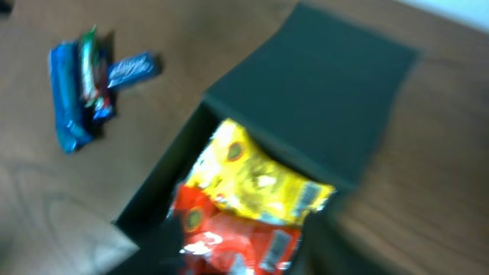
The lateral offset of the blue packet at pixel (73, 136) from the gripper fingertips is 0.264m to the left.
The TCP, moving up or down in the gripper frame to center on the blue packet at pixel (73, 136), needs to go 0.088m down.
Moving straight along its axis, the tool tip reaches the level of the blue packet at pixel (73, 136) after 0.274m.
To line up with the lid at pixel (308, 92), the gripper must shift right.
